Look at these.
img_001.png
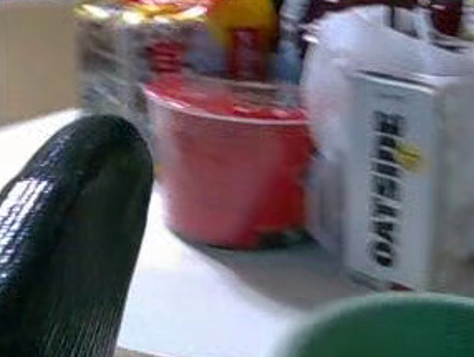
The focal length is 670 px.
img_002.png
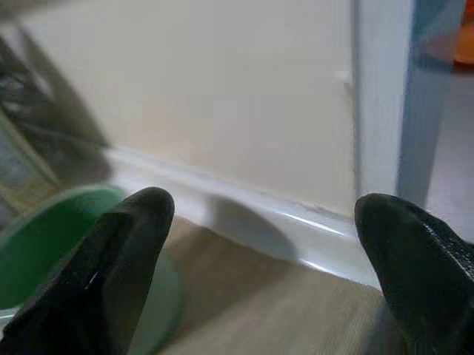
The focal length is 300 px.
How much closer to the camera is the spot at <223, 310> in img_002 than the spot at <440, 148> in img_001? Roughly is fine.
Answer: 104 mm
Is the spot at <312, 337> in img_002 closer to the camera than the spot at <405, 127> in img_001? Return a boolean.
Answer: true
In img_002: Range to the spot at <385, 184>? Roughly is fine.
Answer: 136 mm
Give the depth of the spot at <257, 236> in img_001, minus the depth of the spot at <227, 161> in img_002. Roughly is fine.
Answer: 177 mm
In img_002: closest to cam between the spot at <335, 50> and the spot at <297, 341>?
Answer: the spot at <335, 50>
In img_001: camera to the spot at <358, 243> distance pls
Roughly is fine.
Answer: 342 mm
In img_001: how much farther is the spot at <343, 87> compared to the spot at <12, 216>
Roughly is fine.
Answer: 254 mm
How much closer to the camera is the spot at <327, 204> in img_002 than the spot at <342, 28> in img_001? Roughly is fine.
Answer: 149 mm
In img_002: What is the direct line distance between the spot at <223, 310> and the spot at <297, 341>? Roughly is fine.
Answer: 51 mm
